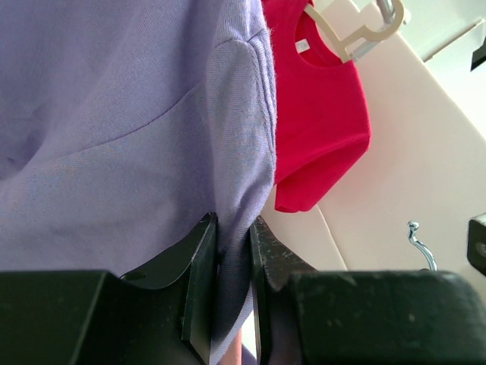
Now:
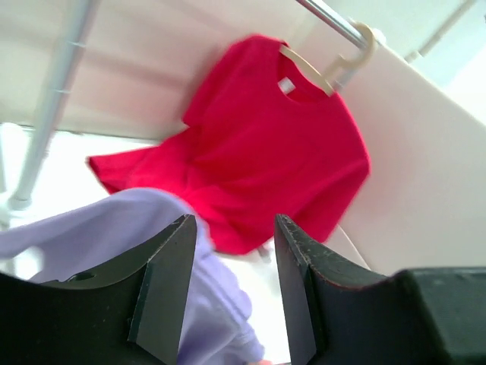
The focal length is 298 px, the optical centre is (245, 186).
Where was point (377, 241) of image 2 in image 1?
[352, 224]
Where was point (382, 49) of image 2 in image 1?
[396, 38]
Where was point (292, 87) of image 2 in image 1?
[307, 47]
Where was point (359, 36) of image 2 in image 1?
[391, 7]
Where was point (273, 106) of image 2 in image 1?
[284, 63]
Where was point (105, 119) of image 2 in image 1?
hidden
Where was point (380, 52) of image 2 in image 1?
[394, 40]
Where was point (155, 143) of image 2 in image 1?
hidden
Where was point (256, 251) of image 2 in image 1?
hidden
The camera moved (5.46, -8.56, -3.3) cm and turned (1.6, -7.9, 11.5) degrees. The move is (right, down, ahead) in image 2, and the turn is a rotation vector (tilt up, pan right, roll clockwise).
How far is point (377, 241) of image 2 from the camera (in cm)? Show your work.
Same point in image 1: (352, 224)
Lens distortion: small
With the camera's turn undone = (352, 224) rotated by (-1.6, 7.9, -11.5) degrees = (408, 207)
Disparity in y = 207 - 241 = -34 px
Pixels from centre = 207 - 186 = 21 px
Depth = (focal length * move down - pixels from centre * move ahead) / disparity = (298 * (-8.56) - 21 * (-3.3)) / (-34) = (-2550.88 - (-69.3)) / (-34) = -2481.58 / (-34) = 73.0 cm
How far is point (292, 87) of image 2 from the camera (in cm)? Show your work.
Same point in image 1: (307, 47)
Lens distortion: small
With the camera's turn undone = (307, 47) rotated by (-1.6, 7.9, -11.5) degrees = (321, 39)
Disparity in y = 39 - 87 = -48 px
Pixels from centre = 39 - 186 = -147 px
Depth = (focal length * move down - pixels from centre * move ahead) / disparity = (298 * (-8.56) - (-147) * (-3.3)) / (-48) = (-2550.88 - 485.1) / (-48) = -3035.98 / (-48) = 63.2 cm
